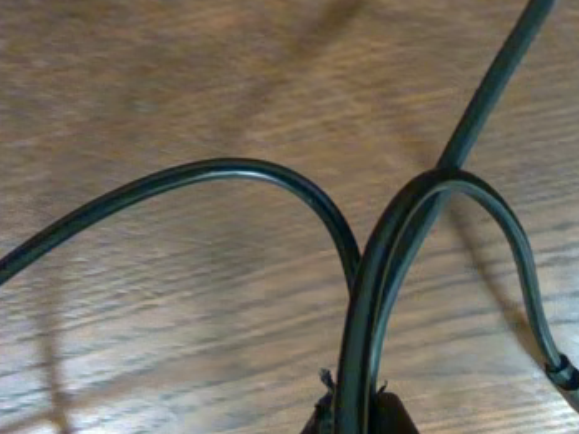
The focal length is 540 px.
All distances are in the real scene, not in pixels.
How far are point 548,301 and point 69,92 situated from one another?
0.388 ft

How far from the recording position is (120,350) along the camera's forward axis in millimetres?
137

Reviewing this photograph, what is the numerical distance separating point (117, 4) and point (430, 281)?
0.090 m

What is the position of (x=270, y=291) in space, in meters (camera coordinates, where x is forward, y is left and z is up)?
(0.129, 0.004, -0.018)

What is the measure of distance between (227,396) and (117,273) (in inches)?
1.58

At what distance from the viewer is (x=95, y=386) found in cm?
14.0

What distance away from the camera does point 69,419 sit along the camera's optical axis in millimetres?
143

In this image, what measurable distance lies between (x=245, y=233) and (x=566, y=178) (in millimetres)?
75

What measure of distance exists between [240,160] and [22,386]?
0.260ft

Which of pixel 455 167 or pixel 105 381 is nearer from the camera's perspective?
pixel 455 167

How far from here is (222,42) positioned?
11.6 centimetres

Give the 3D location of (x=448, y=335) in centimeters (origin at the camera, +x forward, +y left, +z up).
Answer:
(12.8, -3.9, -2.9)

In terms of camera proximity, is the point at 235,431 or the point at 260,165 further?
the point at 235,431

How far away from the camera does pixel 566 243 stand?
0.391ft

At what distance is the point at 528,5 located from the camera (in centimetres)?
10.8

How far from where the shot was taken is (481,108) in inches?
4.38

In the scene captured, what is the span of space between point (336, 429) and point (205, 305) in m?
0.063

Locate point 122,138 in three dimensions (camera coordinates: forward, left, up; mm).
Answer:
(124, 35, 17)

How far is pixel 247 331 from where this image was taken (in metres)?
0.133

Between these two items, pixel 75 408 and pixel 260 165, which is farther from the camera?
pixel 75 408

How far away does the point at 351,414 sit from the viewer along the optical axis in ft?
0.255
